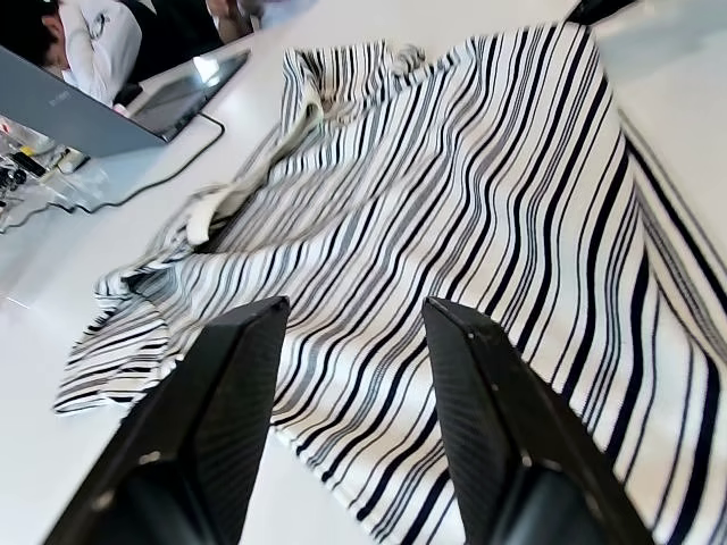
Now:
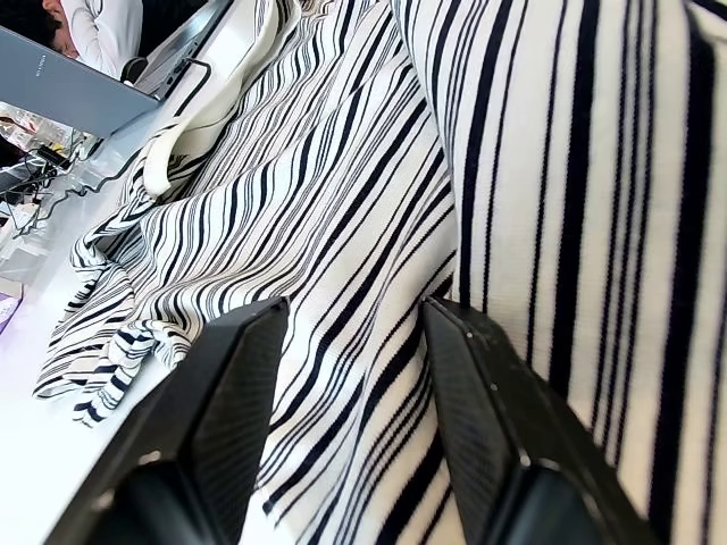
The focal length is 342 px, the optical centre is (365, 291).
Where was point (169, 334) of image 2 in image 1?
hidden
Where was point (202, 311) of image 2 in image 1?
hidden
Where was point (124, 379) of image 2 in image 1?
hidden
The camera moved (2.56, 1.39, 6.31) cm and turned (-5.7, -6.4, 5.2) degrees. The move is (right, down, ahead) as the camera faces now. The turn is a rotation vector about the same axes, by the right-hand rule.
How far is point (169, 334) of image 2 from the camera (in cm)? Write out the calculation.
In image 1: hidden, so can't triangulate
Depth by eye ~ 16.9 cm
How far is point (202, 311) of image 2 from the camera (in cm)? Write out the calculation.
In image 1: hidden, so can't triangulate
Depth by eye ~ 16.3 cm
